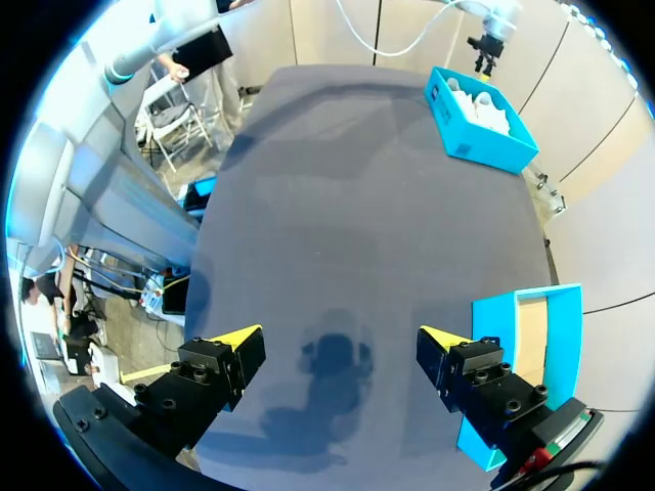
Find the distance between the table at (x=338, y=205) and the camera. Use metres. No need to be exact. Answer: The camera is 0.47 m from the table at (x=338, y=205).
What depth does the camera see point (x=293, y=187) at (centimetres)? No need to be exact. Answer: It's about 48 cm away.
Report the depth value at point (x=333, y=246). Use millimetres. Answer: About 441 mm from the camera.
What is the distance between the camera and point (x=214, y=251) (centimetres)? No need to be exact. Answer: 44 cm.
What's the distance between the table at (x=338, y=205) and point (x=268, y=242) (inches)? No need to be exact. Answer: It's about 7 in.
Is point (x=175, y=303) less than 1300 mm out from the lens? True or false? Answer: true
